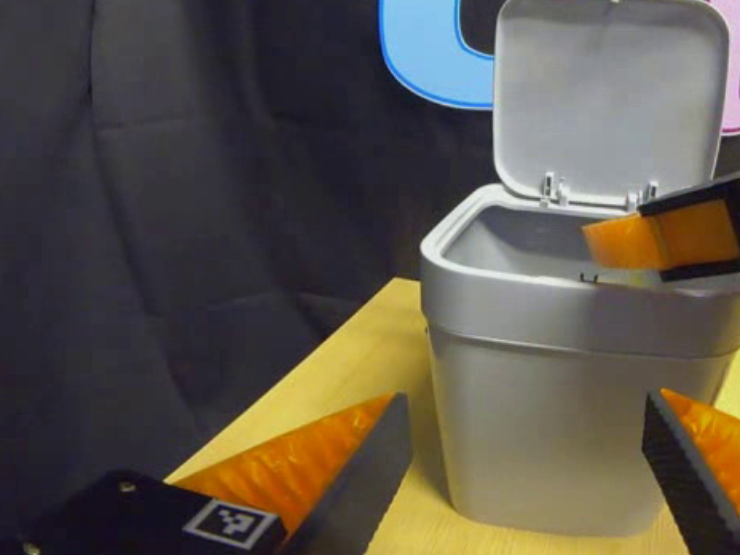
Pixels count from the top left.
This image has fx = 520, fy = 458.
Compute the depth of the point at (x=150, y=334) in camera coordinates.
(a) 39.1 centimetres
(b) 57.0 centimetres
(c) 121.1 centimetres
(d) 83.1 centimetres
d
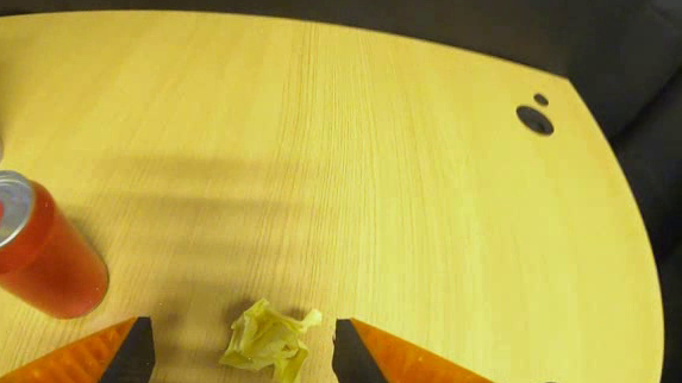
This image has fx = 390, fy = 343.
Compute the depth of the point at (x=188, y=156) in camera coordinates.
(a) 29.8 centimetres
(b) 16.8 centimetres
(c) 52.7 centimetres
a
